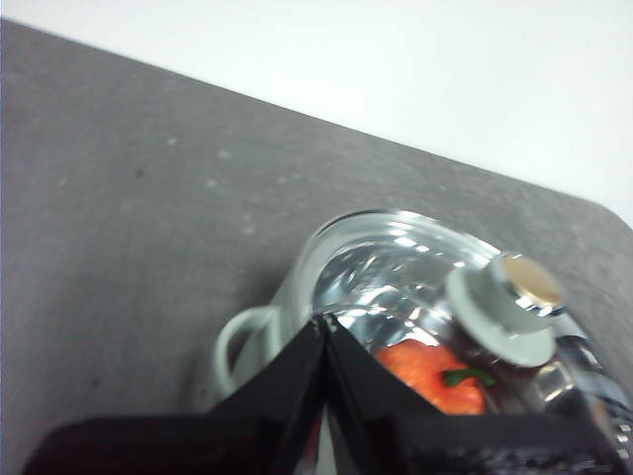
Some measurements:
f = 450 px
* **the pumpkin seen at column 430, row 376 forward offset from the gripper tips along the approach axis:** 0.129 m
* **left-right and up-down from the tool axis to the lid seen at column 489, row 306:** right 0.091 m; down 0.051 m
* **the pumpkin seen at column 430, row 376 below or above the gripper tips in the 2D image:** below
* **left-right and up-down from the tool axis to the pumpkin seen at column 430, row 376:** right 0.070 m; down 0.116 m
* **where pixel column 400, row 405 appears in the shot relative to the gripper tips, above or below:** below
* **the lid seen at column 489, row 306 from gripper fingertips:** 0.148 m
